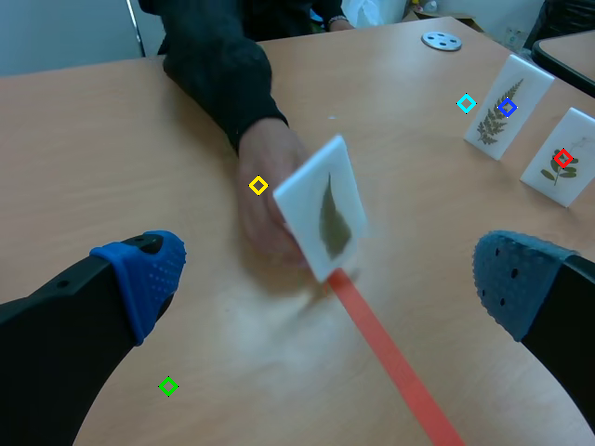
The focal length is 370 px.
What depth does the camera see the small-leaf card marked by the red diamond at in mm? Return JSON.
{"value_mm": 404}
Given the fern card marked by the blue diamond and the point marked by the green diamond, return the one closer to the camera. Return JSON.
{"value": "point marked by the green diamond"}
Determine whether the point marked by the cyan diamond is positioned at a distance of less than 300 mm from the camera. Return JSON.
{"value": false}
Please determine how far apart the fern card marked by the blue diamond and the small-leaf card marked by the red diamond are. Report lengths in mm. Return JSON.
{"value_mm": 87}
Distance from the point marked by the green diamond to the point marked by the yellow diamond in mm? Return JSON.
{"value_mm": 173}
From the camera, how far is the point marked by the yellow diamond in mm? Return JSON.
{"value_mm": 321}
